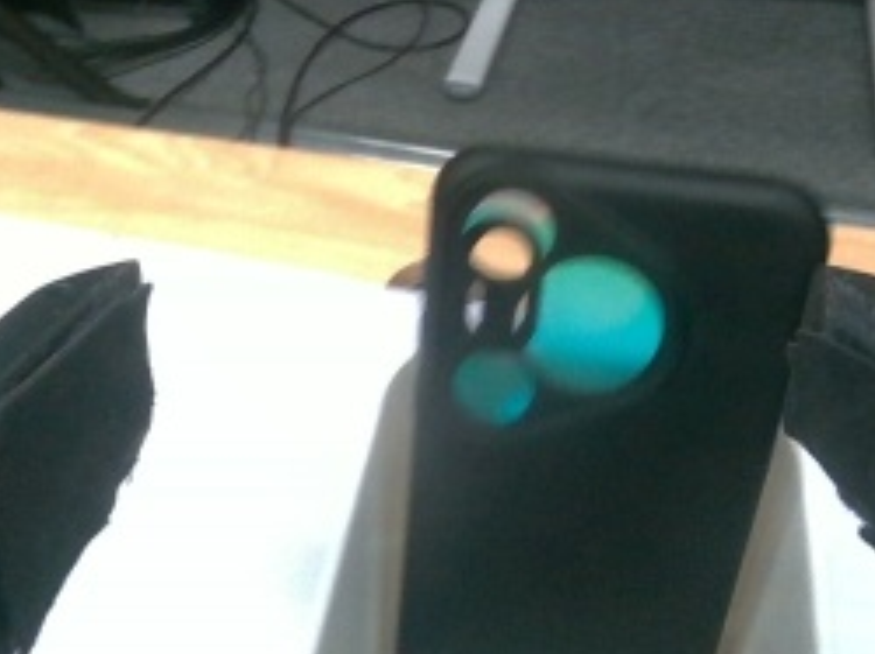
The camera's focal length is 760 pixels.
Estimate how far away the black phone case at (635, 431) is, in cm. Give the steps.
Physical size ≈ 7.3 cm
Endpoints: (417, 411), (773, 445)
Size in the image = √((773 - 417)² + (445 - 411)²) = 358 px
Distance = focal length × physical size / size in the image = 760 × 7.3 / 358 = 15.5 cm
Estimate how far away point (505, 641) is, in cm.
18.3
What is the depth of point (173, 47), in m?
1.59
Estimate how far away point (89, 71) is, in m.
1.47
